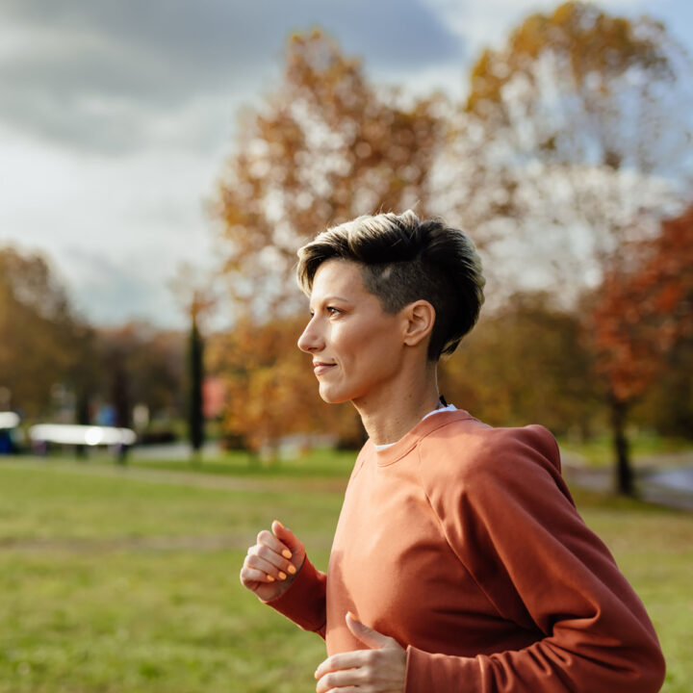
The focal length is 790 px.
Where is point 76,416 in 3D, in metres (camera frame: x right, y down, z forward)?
(-16.12, 4.17, 47.47)

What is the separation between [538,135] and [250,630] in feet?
57.8

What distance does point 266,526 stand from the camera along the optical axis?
15492mm

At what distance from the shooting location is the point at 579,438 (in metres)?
41.9

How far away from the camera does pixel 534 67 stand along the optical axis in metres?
21.7

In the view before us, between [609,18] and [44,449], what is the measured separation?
33.5m

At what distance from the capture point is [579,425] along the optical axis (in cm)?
2691

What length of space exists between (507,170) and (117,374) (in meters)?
27.0

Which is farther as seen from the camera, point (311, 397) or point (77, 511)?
point (311, 397)

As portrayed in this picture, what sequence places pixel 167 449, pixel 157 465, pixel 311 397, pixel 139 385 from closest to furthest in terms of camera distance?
pixel 311 397 → pixel 157 465 → pixel 167 449 → pixel 139 385

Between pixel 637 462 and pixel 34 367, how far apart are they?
32.5 metres

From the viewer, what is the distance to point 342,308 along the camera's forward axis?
187 centimetres

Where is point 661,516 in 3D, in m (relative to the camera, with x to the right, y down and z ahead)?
(7.74, 4.17, 19.52)

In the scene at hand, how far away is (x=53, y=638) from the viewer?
23.5 ft

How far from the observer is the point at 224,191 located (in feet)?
70.4

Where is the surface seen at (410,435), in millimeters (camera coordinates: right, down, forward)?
(145, 202, 1806)

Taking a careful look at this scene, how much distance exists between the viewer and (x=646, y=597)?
8.97 meters

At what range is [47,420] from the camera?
57062mm

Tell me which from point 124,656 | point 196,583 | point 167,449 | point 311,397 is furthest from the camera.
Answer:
point 167,449

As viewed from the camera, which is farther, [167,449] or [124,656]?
[167,449]

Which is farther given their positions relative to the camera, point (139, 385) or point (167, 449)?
point (139, 385)

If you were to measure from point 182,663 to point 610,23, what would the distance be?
1989 cm

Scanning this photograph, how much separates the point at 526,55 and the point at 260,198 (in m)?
8.17
